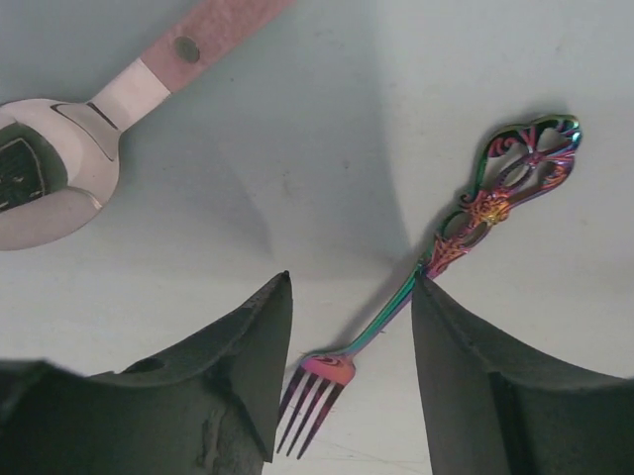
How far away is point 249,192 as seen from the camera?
14.4 cm

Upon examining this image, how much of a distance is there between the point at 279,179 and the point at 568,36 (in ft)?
0.286

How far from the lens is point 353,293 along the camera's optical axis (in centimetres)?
16.8

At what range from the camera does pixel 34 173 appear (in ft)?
0.427

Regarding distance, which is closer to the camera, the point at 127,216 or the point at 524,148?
the point at 524,148

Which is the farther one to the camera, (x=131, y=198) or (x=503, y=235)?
(x=131, y=198)

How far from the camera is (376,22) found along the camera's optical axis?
100 mm

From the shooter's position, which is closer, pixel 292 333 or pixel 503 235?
pixel 503 235

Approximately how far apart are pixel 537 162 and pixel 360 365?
0.126m

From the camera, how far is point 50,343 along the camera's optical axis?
0.244m

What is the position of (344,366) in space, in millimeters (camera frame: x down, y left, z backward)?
(61, -13, -200)

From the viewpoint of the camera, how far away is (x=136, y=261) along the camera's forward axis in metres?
0.181

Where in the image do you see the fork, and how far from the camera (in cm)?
[488, 203], 12.4 cm

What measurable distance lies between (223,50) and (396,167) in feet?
0.185

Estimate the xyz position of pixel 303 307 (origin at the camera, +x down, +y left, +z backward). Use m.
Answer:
(0.029, 0.005, -0.179)

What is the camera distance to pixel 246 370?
86 mm

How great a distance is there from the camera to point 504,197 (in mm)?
122

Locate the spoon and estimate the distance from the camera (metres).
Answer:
[22,183], 0.131 metres

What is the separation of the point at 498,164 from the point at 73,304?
0.199 meters
